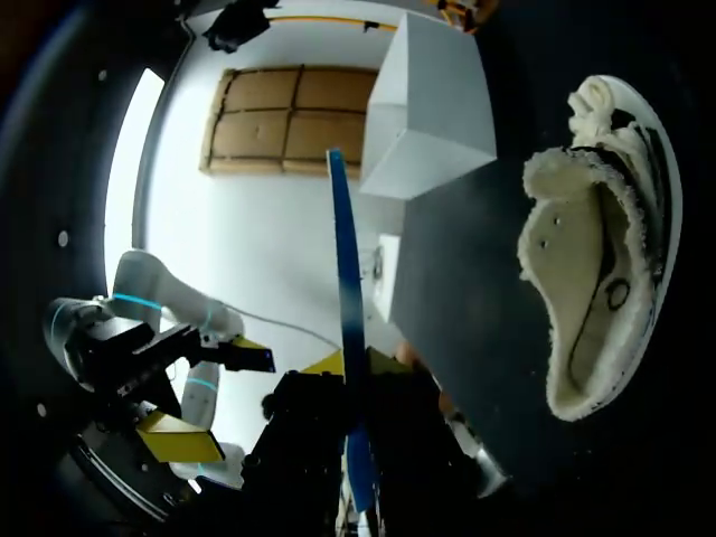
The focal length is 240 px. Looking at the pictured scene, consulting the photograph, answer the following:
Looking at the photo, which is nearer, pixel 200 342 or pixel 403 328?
pixel 200 342

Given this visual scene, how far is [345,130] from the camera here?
124.4 cm

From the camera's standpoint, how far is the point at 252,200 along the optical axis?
1.39m

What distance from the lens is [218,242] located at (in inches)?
55.56

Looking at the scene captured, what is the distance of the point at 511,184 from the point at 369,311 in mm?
1449

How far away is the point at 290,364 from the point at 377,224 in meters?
1.17

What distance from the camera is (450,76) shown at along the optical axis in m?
0.24

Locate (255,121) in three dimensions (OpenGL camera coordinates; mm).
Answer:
(-639, 898, -1196)

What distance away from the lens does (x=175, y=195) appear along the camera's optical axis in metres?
1.32

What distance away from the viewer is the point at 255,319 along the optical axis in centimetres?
151.3

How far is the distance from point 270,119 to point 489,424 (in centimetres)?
164.3

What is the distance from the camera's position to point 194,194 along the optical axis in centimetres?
133.8

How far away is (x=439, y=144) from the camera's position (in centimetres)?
27.0

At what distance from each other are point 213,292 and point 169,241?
0.55 meters

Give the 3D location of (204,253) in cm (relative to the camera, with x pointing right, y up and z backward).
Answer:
(-107.1, 7.5, -141.1)

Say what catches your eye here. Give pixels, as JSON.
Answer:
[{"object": "insole", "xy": [348, 281]}, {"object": "shoe", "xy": [599, 281]}]

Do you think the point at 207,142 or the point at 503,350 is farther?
the point at 207,142

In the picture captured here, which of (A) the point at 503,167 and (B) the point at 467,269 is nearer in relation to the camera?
(A) the point at 503,167
